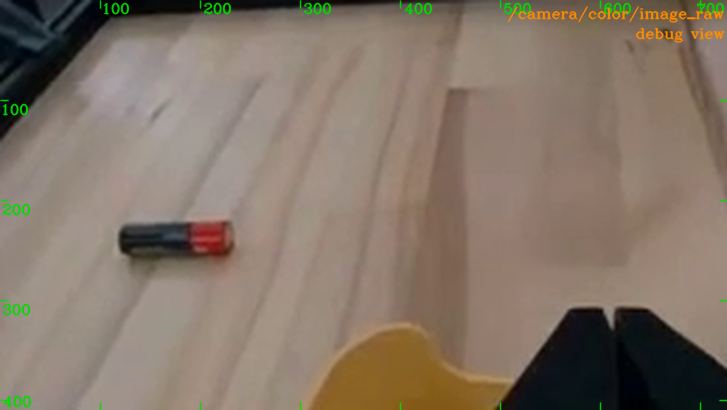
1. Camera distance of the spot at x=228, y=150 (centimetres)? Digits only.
49.9
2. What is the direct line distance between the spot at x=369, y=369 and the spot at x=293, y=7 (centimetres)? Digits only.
39.6
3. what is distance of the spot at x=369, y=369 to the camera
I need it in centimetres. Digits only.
28.8
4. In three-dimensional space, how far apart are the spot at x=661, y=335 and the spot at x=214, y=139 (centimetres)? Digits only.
43.4
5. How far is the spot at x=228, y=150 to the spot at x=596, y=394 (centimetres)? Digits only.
43.3
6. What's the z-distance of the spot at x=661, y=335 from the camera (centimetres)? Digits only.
9.2
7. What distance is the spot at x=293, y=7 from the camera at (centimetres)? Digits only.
63.4
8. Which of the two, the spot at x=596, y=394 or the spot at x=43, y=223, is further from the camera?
spot at x=43, y=223
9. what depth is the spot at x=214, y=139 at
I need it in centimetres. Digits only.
50.9
